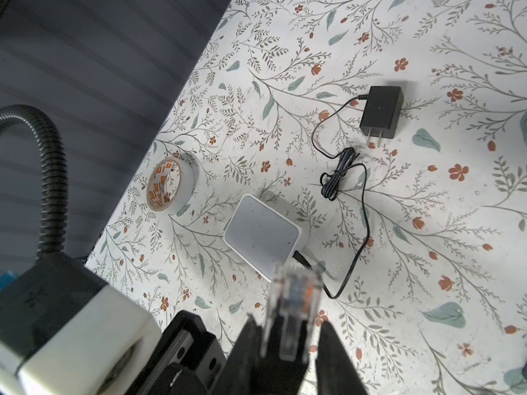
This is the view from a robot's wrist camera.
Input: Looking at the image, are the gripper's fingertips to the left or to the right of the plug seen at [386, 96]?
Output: left
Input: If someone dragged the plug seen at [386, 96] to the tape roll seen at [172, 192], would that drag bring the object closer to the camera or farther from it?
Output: farther
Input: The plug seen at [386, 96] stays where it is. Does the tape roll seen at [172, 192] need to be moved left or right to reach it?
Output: right
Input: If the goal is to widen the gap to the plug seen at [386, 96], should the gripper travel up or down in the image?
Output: down
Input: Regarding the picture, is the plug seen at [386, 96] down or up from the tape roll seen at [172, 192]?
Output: up
